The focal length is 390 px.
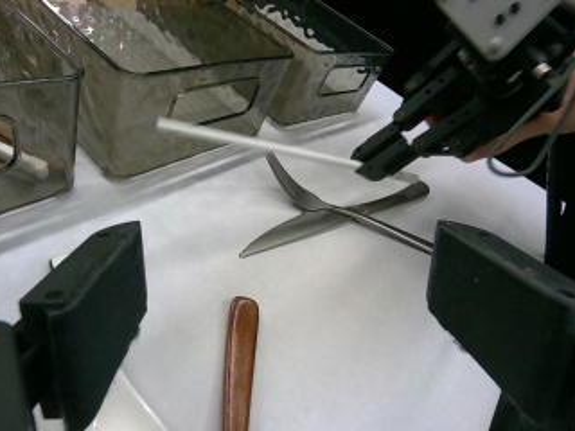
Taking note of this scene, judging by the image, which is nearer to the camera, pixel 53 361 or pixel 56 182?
pixel 53 361

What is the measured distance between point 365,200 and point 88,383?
0.973 ft

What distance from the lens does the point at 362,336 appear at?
0.770 feet

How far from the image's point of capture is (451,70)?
0.873ft

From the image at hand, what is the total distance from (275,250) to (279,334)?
2.40 inches

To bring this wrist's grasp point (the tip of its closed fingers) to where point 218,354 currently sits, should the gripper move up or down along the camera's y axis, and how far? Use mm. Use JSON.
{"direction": "down", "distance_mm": 61}

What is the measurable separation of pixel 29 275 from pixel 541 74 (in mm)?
289

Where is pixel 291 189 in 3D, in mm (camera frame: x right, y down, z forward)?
(3, -20, 299)

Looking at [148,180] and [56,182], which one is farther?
[148,180]

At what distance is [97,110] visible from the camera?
21.5cm

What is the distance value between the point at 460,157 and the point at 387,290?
10.0cm

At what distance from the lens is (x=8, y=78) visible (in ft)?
0.74

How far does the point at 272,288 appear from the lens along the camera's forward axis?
0.764 feet

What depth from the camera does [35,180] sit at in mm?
193

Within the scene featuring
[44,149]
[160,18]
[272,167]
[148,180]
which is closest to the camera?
[44,149]

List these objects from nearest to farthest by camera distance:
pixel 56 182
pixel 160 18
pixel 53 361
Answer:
pixel 53 361, pixel 56 182, pixel 160 18

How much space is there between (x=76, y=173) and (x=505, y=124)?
10.38 inches

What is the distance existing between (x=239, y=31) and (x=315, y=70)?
0.07m

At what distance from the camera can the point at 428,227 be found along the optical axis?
0.35m

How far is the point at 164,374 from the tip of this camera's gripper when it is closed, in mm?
103

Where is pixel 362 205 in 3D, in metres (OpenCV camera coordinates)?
(0.061, -0.008, 0.327)

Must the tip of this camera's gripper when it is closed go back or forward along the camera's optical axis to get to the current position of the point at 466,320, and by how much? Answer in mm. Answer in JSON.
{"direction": "back", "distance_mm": 26}

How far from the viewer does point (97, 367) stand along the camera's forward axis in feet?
0.23

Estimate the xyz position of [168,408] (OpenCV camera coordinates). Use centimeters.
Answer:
(-5.1, 8.3, 16.3)

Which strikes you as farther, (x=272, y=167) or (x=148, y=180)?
(x=272, y=167)

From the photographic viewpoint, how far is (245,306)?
0.20 meters

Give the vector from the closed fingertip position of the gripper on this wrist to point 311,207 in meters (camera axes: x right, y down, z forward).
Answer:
(0.017, -0.014, 0.185)
